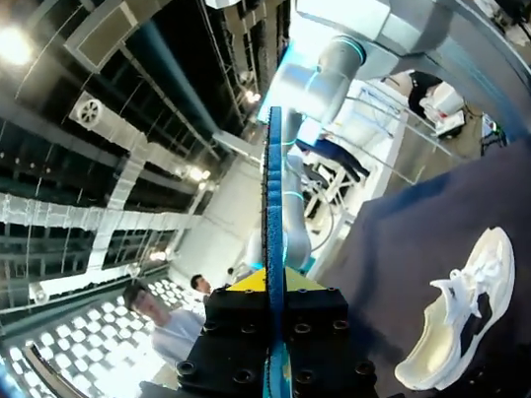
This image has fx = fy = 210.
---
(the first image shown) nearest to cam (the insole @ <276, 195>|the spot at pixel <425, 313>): the insole @ <276, 195>
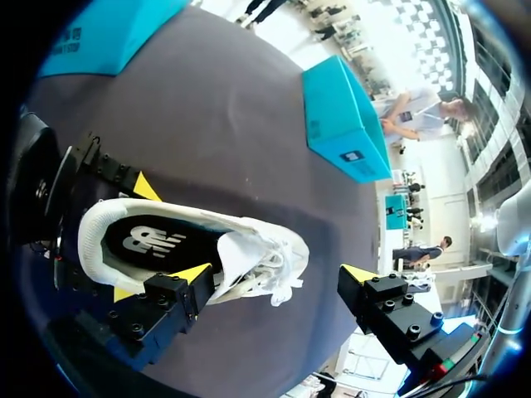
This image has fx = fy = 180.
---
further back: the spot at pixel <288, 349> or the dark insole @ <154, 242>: the spot at pixel <288, 349>
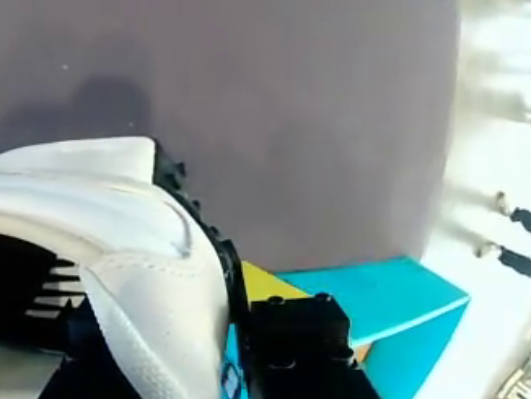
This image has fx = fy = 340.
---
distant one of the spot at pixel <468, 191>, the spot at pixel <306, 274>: the spot at pixel <468, 191>
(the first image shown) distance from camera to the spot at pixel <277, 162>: 10 cm
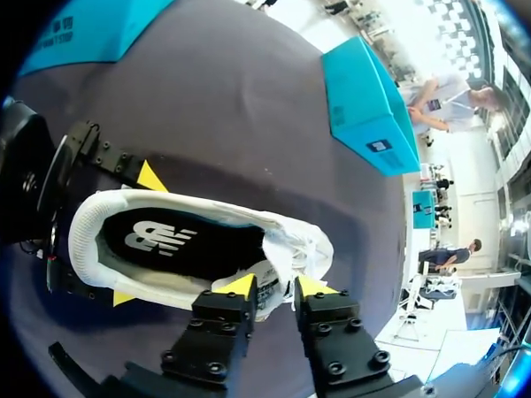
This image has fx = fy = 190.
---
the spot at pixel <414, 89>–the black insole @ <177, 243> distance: 138 cm
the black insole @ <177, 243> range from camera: 14 cm
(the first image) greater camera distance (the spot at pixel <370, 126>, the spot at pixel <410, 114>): the spot at pixel <370, 126>
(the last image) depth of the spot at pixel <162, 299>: 10 cm
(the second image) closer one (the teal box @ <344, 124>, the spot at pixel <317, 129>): the teal box @ <344, 124>
